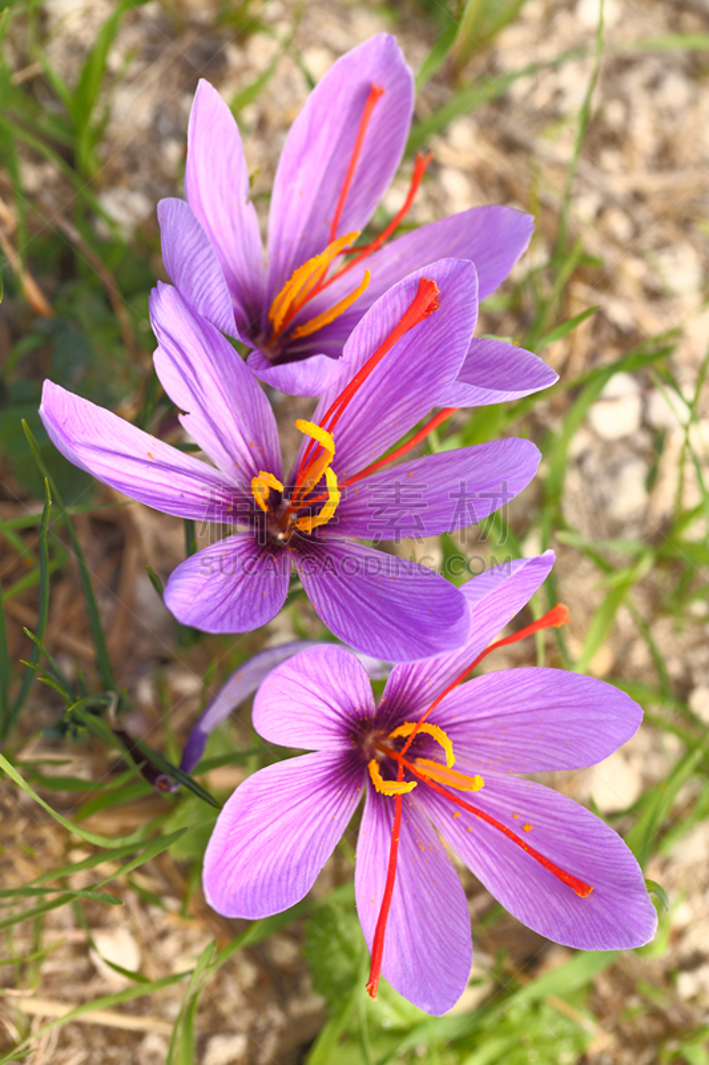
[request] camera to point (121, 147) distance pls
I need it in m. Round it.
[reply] 0.22 metres
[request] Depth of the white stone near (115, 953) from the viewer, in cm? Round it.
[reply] 18 centimetres
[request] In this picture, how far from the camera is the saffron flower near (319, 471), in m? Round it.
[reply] 0.15 metres
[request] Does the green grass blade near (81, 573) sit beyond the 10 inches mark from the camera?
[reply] No
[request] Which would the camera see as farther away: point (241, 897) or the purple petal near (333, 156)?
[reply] The purple petal near (333, 156)
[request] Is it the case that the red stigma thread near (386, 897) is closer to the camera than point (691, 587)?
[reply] Yes
